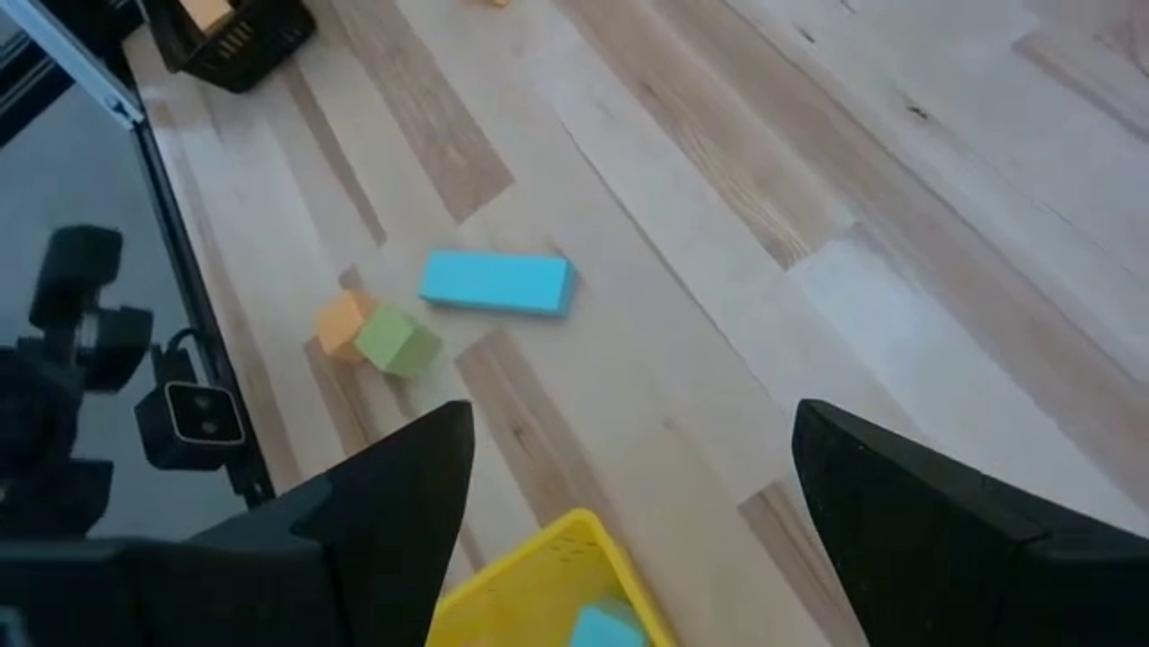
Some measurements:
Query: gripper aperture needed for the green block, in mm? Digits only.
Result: 43
